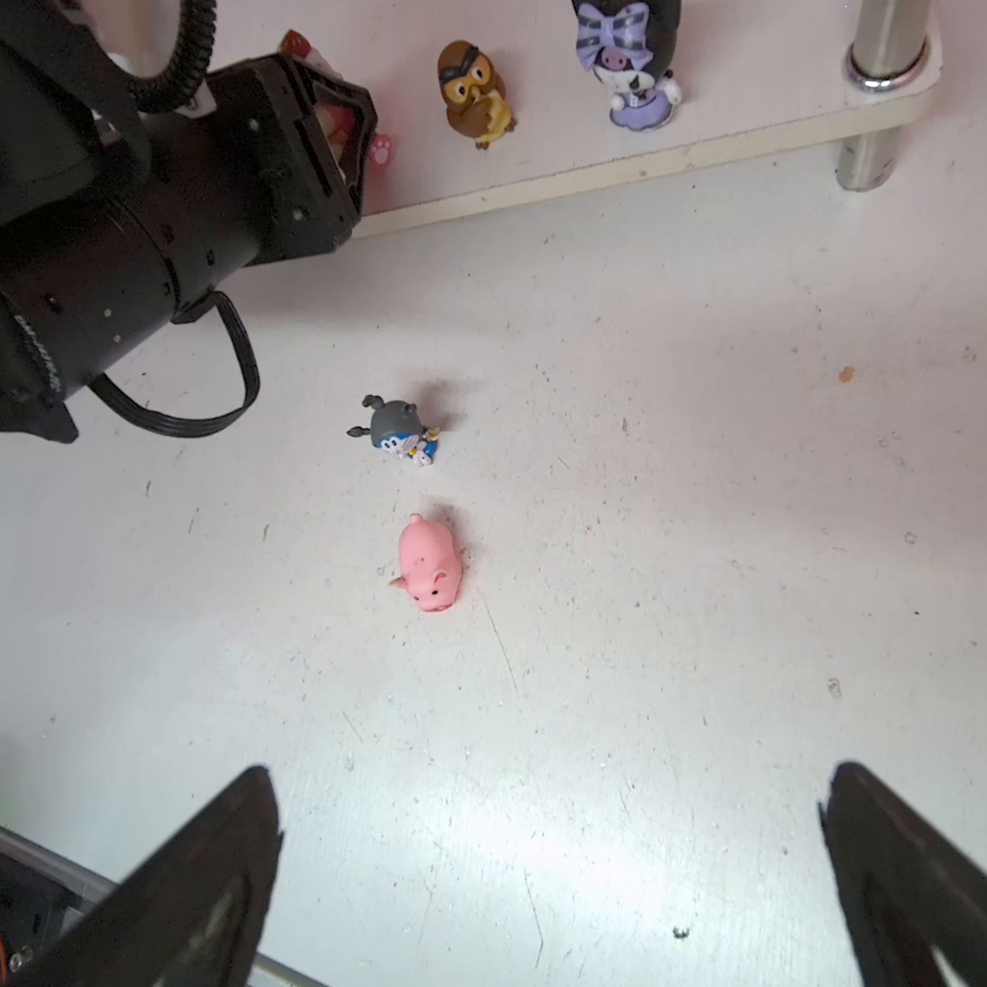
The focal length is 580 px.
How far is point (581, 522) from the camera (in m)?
0.319
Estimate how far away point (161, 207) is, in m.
0.202
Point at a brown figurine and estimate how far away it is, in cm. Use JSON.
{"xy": [475, 93], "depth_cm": 28.0}
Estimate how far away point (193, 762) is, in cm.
37.1
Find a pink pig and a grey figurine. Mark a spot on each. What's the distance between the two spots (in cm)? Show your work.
Pink pig: pixel (429, 562), depth: about 31.8 cm
Grey figurine: pixel (394, 429), depth: about 32.7 cm
Offset across the image: about 7.1 cm
Depth offset = 32.7 - 31.8 = 0.9 cm
Total distance = sqrt(offset across the image^2 + depth offset^2) = sqrt(7.1^2 + 0.9^2) = 7.2 cm
